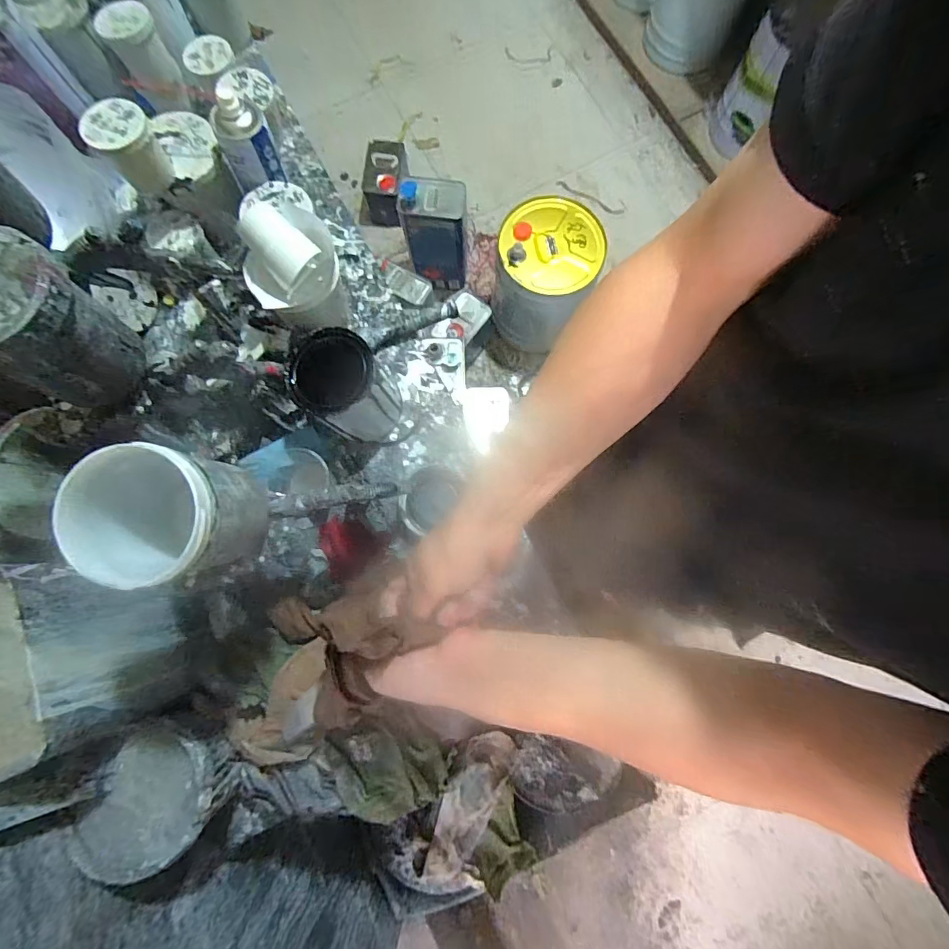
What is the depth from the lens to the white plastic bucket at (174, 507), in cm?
34.7
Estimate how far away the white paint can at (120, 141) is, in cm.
57.4
